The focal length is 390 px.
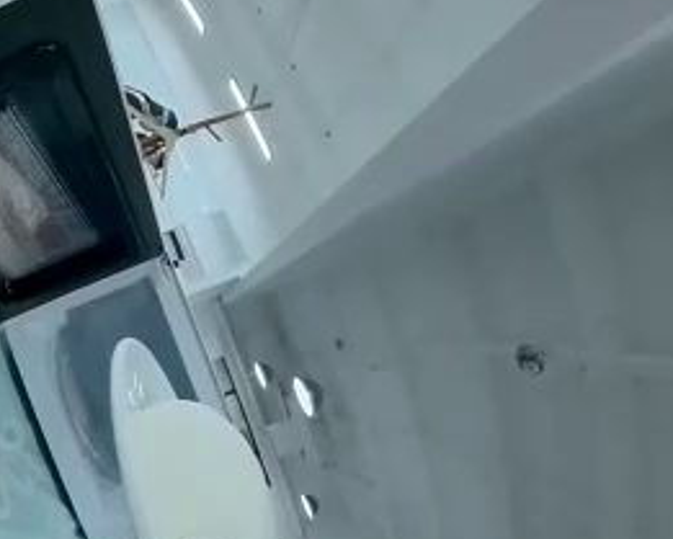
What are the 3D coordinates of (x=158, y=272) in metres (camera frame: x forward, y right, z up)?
(0.414, -0.197, 0.003)

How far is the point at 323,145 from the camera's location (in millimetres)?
3271

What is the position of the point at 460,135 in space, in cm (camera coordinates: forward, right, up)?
(138.0, 41.7, 43.4)

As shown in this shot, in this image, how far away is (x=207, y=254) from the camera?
366.2cm

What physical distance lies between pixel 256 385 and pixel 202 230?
1.837m

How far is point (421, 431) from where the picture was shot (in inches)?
116.65

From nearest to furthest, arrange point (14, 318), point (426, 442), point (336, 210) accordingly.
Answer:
point (14, 318)
point (336, 210)
point (426, 442)

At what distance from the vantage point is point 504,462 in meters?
2.422

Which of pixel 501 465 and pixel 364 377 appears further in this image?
pixel 364 377

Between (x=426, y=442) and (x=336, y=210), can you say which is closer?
(x=336, y=210)

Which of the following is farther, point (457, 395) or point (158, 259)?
point (457, 395)

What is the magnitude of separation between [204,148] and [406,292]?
2411 millimetres

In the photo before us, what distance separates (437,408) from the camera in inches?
110.76

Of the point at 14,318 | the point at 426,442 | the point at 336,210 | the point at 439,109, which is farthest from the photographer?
the point at 426,442

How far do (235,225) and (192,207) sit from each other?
1.540 feet

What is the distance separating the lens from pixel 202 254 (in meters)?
3.637

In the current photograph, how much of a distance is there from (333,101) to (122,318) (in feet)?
9.737

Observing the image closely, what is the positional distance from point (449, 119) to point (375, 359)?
217.0cm

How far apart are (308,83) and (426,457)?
3004 millimetres

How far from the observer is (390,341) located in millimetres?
3036

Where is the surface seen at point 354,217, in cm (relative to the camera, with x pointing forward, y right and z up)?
(200.8, 8.9, 24.6)

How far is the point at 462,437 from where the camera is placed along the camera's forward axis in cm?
266.9

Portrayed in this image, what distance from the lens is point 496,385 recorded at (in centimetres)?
241.6
